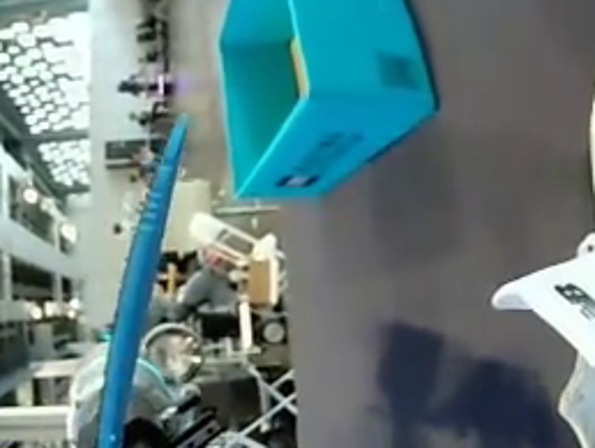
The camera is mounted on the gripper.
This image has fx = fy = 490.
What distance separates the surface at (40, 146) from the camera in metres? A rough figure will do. 7.4 meters
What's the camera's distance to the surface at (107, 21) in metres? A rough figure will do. 7.0 meters
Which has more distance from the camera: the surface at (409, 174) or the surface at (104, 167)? the surface at (104, 167)
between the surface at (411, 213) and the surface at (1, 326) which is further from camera the surface at (1, 326)
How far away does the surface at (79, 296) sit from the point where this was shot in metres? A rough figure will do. 7.4 meters
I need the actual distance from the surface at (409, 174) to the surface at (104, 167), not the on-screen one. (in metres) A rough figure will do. 7.6 meters
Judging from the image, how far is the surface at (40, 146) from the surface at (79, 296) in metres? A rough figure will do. 2.7 meters
